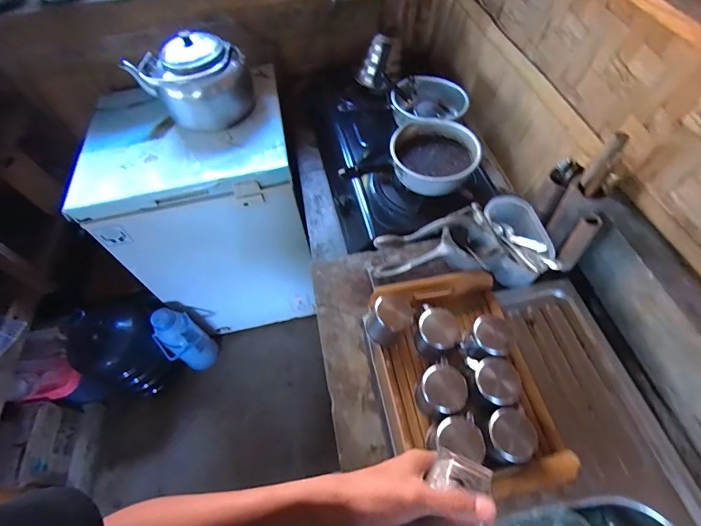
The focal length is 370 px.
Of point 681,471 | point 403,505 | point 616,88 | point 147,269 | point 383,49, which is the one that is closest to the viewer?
point 403,505

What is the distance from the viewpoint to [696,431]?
1.779ft

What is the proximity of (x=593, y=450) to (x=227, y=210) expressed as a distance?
97.7 cm

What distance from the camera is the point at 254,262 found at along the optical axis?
1.34 metres

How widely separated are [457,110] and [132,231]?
0.95 metres

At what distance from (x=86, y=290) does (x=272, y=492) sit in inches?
54.93

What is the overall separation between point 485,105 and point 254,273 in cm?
94.5

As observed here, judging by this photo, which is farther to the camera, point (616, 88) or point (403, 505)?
point (616, 88)

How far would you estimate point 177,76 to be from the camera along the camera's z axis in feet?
3.12

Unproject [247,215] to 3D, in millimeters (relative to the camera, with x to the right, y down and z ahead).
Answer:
(-303, -142, 1098)

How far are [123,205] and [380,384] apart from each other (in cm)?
82.1

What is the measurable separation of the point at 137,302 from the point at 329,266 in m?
0.94

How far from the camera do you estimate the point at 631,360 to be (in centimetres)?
62.5

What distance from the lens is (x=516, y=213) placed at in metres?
0.73

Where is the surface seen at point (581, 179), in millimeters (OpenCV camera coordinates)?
(383, -139, 617)

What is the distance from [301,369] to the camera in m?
1.48

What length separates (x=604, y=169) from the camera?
22.12 inches

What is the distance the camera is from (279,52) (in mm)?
1288

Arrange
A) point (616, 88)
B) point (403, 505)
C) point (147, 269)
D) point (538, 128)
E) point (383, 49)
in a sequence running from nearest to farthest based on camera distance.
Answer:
point (403, 505)
point (616, 88)
point (538, 128)
point (383, 49)
point (147, 269)

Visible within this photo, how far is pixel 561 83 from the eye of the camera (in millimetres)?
803

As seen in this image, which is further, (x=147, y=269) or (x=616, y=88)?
(x=147, y=269)

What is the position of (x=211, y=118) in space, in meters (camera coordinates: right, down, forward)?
(-0.381, -0.395, 1.018)

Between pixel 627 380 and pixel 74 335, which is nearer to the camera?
pixel 627 380
